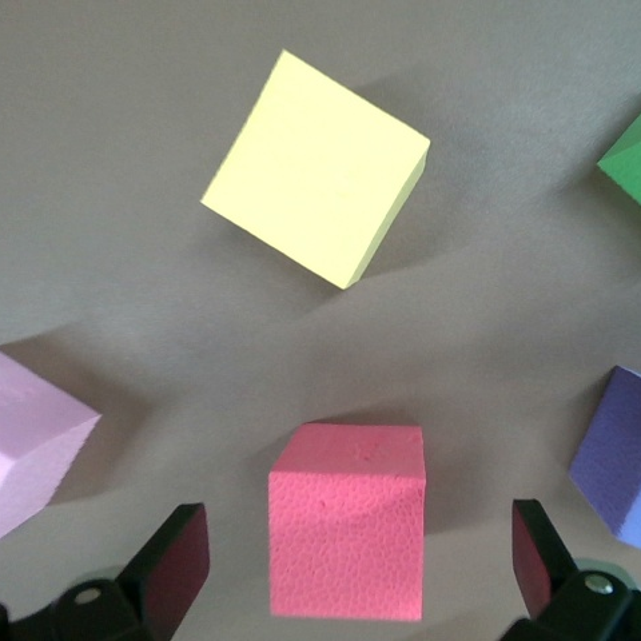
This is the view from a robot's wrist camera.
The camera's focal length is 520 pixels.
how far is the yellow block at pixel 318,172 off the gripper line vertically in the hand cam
10.9 cm up
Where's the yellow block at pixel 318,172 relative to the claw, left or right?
left
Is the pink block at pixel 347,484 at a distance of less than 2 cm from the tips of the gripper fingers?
no
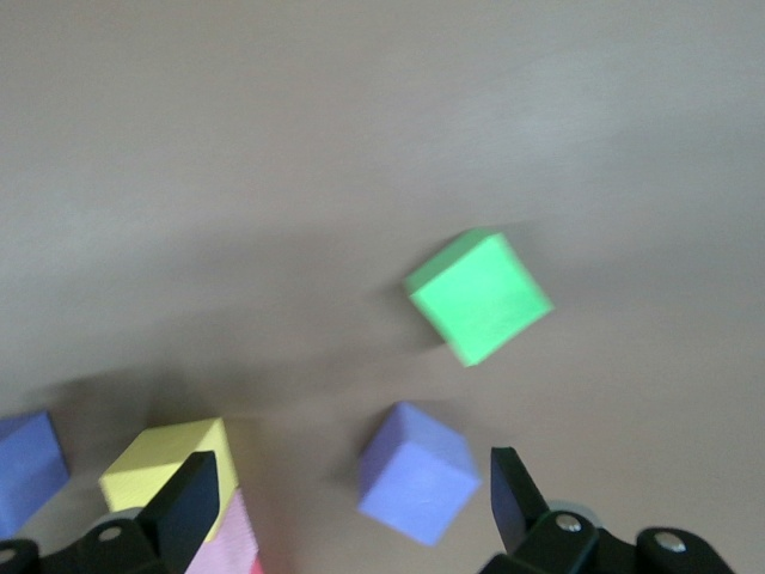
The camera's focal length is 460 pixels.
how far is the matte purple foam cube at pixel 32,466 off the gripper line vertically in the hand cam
8.7 cm down
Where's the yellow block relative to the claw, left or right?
left
